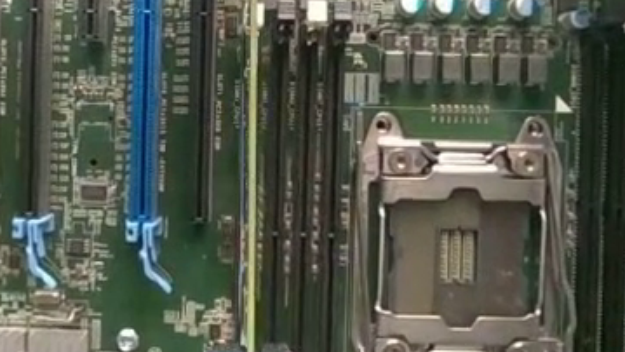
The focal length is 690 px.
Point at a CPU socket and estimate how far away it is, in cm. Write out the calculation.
Location: (458, 288)
Endpoints: (350, 251), (564, 256)
Size in pixels = √((564 - 350)² + (256 - 251)²) = 214 px
Real size ≈ 7.9 cm
Depth = focal length × real size / size in pixels = 690 × 7.9 / 214 = 25.5 cm
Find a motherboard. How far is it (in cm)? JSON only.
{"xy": [375, 122], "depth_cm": 25.4}
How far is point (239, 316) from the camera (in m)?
0.256
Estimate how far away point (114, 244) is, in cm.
25.7
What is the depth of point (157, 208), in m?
0.253
